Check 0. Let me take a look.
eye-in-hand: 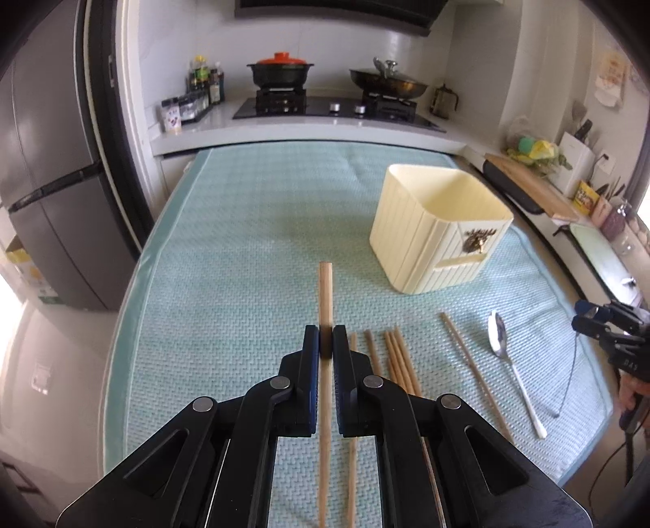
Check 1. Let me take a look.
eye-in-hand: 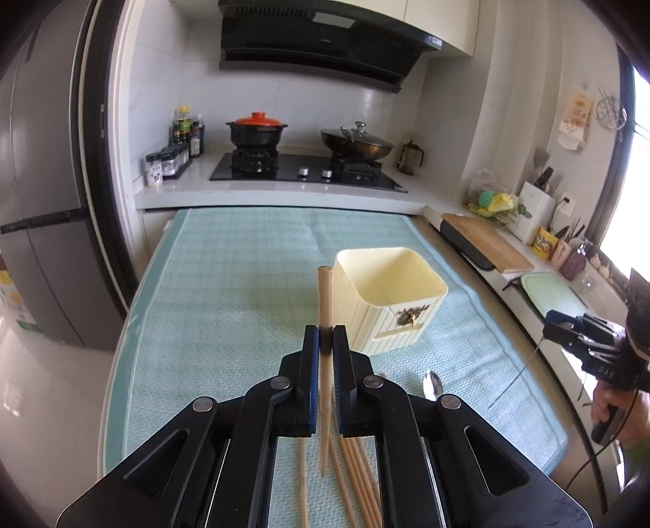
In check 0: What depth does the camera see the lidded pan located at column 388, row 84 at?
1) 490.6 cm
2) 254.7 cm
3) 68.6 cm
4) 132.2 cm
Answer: 3) 68.6 cm
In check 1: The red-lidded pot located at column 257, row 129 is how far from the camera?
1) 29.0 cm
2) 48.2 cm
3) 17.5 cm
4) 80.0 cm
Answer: 4) 80.0 cm
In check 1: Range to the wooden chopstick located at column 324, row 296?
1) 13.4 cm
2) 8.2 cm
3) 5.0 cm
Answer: 1) 13.4 cm
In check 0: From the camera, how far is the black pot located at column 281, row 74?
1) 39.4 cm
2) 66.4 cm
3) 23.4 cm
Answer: 2) 66.4 cm
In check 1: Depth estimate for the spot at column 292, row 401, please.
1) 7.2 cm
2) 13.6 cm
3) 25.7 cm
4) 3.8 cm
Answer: 1) 7.2 cm
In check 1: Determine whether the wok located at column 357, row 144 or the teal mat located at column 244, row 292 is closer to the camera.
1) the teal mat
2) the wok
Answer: 1) the teal mat
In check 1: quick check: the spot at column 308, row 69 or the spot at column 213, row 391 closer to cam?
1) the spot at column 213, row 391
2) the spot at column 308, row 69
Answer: 1) the spot at column 213, row 391
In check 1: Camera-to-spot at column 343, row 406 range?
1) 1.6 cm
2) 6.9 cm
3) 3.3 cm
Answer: 2) 6.9 cm
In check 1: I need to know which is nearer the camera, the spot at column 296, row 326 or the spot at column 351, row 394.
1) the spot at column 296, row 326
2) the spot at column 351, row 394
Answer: 2) the spot at column 351, row 394
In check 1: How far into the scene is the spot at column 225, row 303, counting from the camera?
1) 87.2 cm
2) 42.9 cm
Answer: 2) 42.9 cm
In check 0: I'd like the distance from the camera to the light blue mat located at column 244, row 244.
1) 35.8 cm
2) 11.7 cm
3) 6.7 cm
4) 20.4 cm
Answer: 1) 35.8 cm
